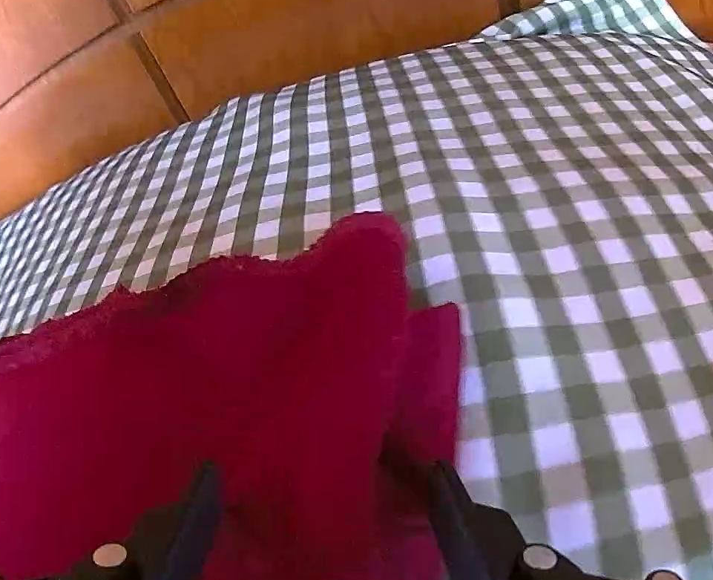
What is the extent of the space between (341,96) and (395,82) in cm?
4.8

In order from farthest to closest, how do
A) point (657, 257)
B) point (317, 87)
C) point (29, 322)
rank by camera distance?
point (317, 87)
point (29, 322)
point (657, 257)

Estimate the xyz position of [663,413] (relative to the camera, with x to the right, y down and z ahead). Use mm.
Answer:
(116, 41, 138)

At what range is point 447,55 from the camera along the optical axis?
1.248 feet

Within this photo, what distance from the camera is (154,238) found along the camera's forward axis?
0.30 m

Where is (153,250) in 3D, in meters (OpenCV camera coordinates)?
(-0.138, -0.030, 0.292)

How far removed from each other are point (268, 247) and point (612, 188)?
0.639 feet

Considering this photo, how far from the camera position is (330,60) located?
0.45m

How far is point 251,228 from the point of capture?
0.27 metres

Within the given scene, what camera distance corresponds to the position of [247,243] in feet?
0.85

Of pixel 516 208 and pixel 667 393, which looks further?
pixel 516 208

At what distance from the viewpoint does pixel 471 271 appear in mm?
204

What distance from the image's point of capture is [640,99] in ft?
0.90

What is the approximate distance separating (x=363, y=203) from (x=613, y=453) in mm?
181

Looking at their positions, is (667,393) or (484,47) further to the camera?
(484,47)

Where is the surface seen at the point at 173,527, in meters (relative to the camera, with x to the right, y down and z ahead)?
(-0.039, 0.050, 0.082)

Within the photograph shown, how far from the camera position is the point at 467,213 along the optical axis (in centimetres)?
23.1

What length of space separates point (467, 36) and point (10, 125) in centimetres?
58.4

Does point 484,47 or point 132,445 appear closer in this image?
point 132,445

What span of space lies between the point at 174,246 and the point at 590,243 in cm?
24.9

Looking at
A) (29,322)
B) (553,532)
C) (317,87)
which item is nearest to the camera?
(553,532)

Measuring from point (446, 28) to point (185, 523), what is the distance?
0.50m

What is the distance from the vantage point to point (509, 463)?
0.14 meters
